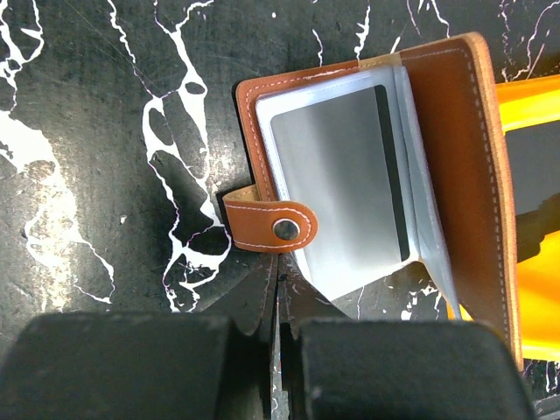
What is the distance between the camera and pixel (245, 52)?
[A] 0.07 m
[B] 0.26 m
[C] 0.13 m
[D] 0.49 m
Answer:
C
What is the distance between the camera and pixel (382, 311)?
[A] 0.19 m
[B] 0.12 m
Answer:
A
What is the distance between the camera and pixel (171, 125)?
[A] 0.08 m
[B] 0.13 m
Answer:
B
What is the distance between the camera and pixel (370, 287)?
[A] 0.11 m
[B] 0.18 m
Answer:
B
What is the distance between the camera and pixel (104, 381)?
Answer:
0.03 m
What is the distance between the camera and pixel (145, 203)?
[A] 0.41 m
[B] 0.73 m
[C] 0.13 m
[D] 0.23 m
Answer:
C
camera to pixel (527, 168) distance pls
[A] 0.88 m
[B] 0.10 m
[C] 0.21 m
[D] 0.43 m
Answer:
C
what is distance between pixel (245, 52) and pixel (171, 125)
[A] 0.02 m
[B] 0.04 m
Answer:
B
